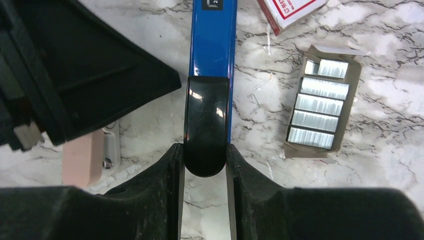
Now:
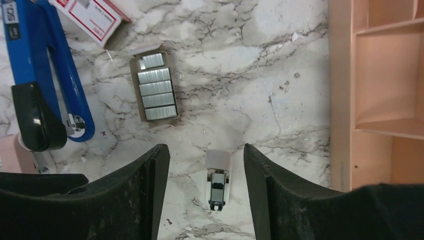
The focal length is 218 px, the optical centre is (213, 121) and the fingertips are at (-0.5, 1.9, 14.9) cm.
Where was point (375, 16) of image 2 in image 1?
out of view
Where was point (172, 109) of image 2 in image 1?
[329, 138]
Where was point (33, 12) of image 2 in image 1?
out of view
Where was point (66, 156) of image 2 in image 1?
[141, 153]
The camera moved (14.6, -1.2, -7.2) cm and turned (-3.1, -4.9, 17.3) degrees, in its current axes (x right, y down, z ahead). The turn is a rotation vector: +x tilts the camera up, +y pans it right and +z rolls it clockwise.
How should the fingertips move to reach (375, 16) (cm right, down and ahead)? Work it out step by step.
In image 1: out of view, so can't triangulate
Estimated depth ≈ 17.1 cm
Right of the camera ≈ 12.9 cm
Down from the camera ≈ -8.3 cm
From the fingertips = (right, down, depth) − fingertips = (12.9, -8.3, 17.1) − (-0.5, 1.9, 14.9) = (13.4, -10.2, 2.2) cm
If I closed now, would that point be between the fingertips? no
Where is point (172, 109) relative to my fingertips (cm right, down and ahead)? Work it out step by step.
In image 1: (329, 138)
Lens distortion: small
With the camera's turn undone = (329, 138) rotated by (3.1, 4.9, -17.3) degrees = (352, 87)
Disparity in x = 352 − 172 = 180 px
Pixels from centre = 352 − 213 = 139 px
Depth = (focal length × move right − pixels from centre × move ahead) ÷ disparity = (218 × 14.6 − 139 × (-7.2)) ÷ 180 = (3182.8 − (-1000.8)) ÷ 180 = 4183.6 ÷ 180 = 23.2 cm
Right of the camera = (x − centre x) × depth ÷ focal length = (172 − 213) × 23.2 ÷ 218 = -4.4 cm
Down from the camera = (y − centre y) × depth ÷ focal length = (109 − 121) × 23.2 ÷ 218 = -1.3 cm
From the fingertips = (right, down, depth) − fingertips = (-4.4, -1.3, 23.2) − (-0.5, 1.9, 14.9) = (-3.9, -3.2, 8.3) cm
If I closed now, would that point be between the fingertips? no
